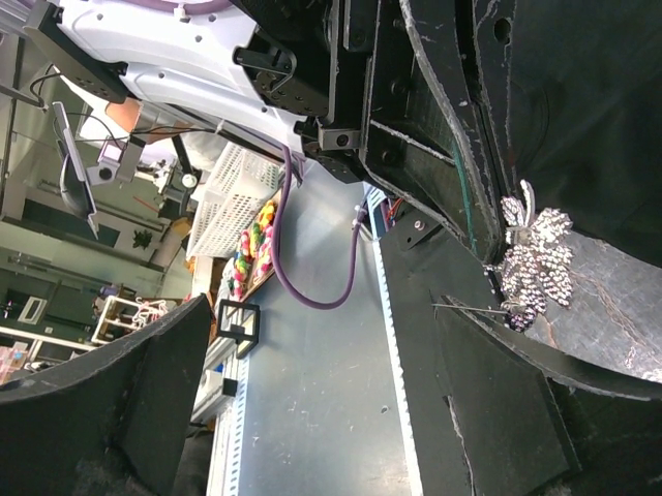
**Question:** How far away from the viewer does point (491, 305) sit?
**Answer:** 33cm

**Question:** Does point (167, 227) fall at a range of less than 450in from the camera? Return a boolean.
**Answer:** true

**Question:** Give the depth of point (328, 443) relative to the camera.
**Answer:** 44cm

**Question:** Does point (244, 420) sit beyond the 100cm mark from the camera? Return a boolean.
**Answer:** false

